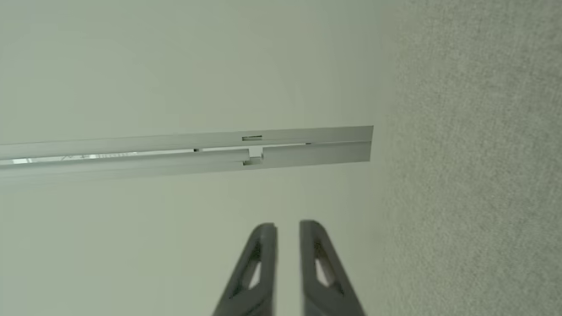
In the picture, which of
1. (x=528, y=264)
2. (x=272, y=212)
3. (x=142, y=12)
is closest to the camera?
(x=528, y=264)

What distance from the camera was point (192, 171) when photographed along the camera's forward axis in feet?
2.565

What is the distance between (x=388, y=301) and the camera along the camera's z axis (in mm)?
371

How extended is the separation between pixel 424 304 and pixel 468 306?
0.061 meters

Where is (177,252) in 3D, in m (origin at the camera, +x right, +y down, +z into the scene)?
(-0.217, 0.199, 0.862)

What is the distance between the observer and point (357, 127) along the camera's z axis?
0.763 m

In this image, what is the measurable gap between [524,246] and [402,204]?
0.147 metres

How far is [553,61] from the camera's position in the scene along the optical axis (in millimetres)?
168

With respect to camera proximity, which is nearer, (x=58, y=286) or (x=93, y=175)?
(x=93, y=175)

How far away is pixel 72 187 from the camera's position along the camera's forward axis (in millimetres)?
771

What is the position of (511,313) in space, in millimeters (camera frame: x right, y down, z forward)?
(111, 74, 194)

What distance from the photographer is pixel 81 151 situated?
2.447ft

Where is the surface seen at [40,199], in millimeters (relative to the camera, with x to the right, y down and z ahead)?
(-453, 79, 773)

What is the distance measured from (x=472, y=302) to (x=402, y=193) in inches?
4.65

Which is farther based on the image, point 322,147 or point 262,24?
point 322,147

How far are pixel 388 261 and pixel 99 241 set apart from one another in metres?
0.660

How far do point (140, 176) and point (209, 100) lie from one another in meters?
0.199

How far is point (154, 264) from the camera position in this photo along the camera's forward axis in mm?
871

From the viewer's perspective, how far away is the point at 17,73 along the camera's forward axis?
67.6 centimetres

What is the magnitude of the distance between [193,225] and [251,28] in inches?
15.52

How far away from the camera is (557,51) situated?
6.54 inches

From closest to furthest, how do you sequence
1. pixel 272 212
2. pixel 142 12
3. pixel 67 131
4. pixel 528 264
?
pixel 528 264, pixel 142 12, pixel 67 131, pixel 272 212
